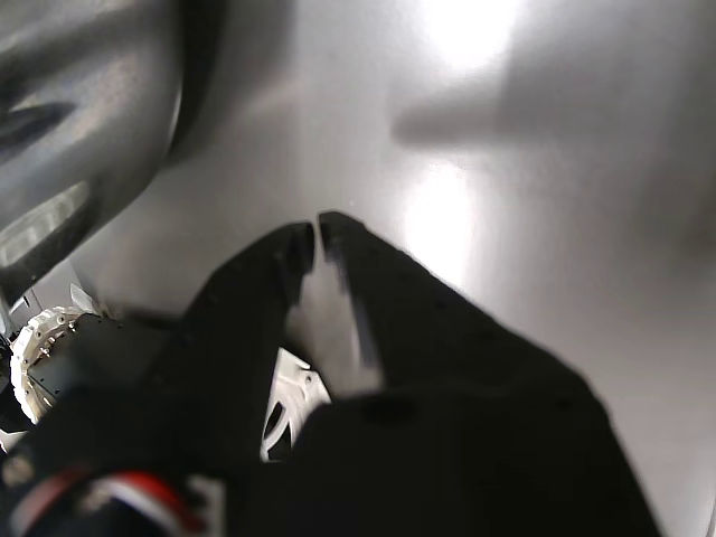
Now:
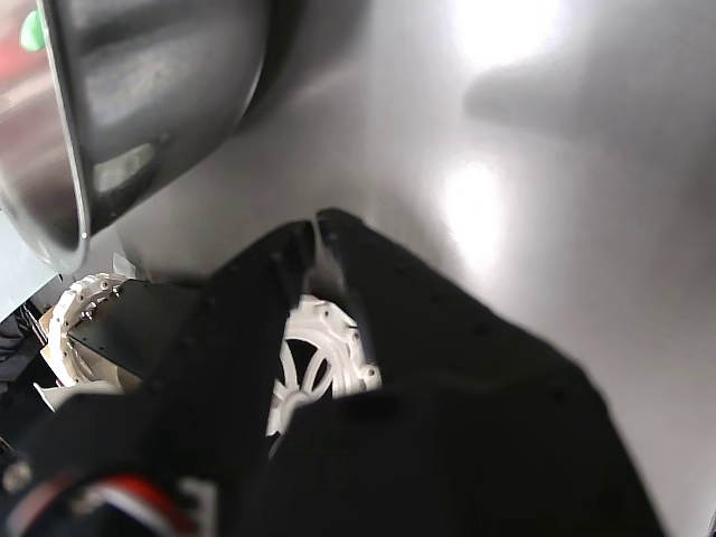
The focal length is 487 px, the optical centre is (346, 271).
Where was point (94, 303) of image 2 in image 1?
[53, 338]
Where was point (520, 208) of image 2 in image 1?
[475, 245]
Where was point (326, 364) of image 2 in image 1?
[279, 406]
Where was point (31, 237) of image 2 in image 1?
out of view
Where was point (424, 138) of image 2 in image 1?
[362, 170]
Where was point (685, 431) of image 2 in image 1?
[667, 466]
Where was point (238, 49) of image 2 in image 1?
[151, 83]
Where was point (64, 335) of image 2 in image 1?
[24, 373]
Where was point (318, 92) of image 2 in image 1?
[246, 121]
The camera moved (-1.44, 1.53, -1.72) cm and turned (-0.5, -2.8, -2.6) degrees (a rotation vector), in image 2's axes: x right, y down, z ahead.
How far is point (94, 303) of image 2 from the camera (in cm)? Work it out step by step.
Match in image 1: (53, 338)
Lens distortion: too large to triangulate
Estimated depth ≈ 35.0 cm
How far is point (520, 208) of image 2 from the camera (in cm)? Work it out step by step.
Match in image 1: (475, 245)
Lens distortion: too large to triangulate
Estimated depth ≈ 16.3 cm
